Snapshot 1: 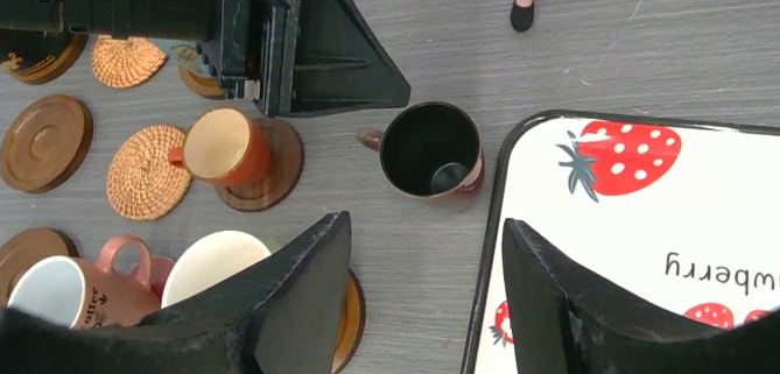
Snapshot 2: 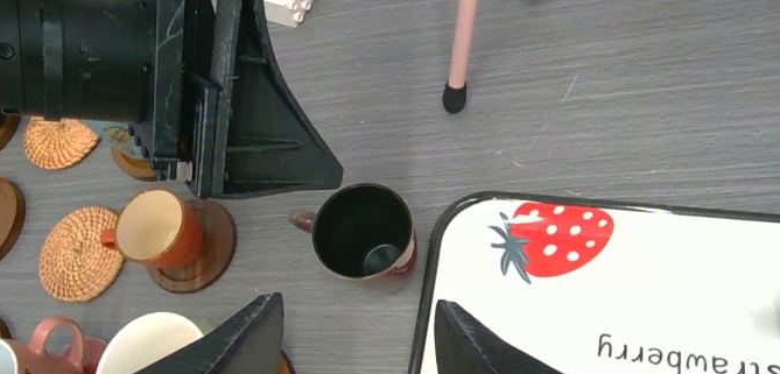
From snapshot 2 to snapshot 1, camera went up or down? down
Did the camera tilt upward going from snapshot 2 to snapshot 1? no
